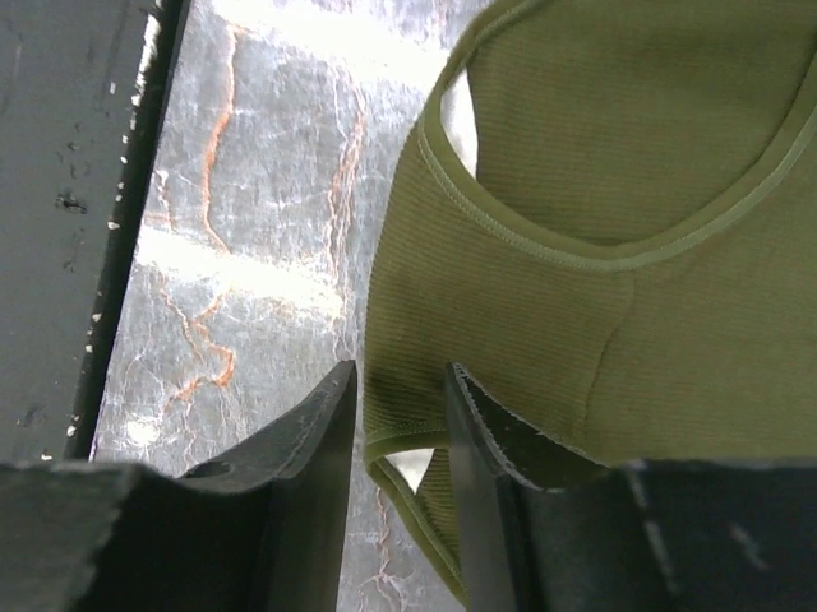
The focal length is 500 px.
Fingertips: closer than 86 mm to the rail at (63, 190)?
No.
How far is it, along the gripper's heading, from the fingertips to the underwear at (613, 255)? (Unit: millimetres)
~29 mm.
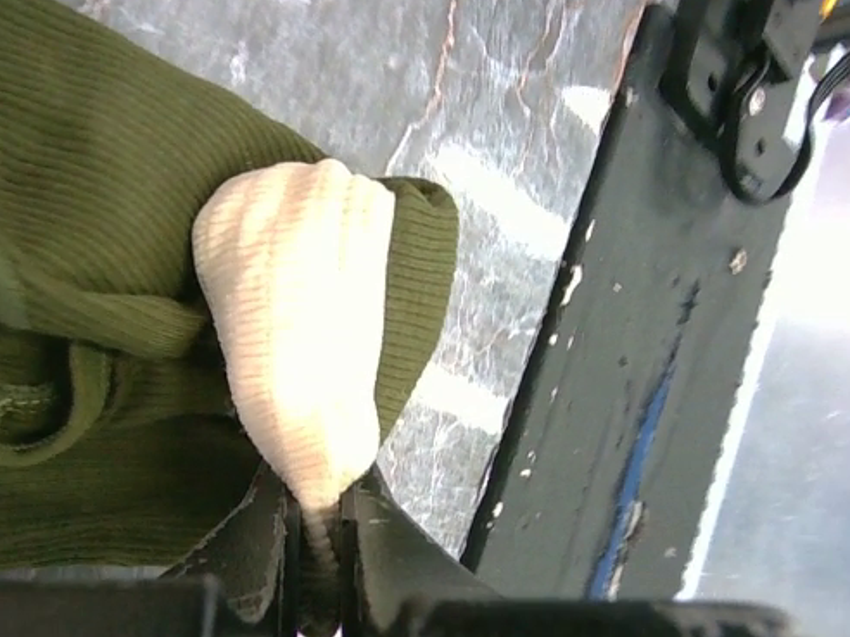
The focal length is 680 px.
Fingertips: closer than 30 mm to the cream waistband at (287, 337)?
No.
